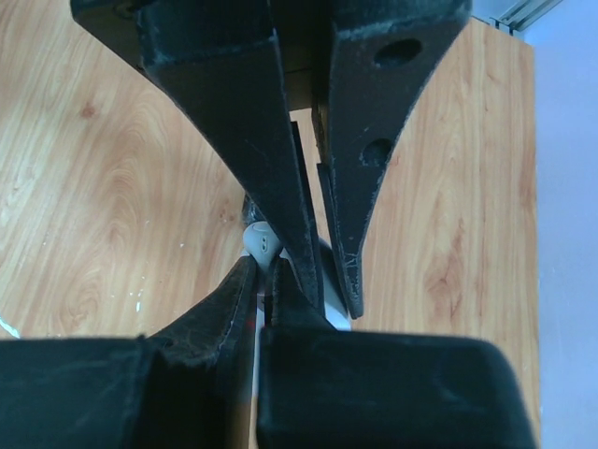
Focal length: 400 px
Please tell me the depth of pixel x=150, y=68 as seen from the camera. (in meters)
Roughly 0.059 m.

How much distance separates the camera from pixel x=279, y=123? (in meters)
0.078 m from the camera.

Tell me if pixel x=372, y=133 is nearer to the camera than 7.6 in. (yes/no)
yes

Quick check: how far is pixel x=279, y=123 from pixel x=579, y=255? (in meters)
0.565 m or so.

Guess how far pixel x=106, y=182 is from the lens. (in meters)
About 0.376 m.

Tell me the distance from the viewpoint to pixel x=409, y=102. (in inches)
3.1 in from the camera.

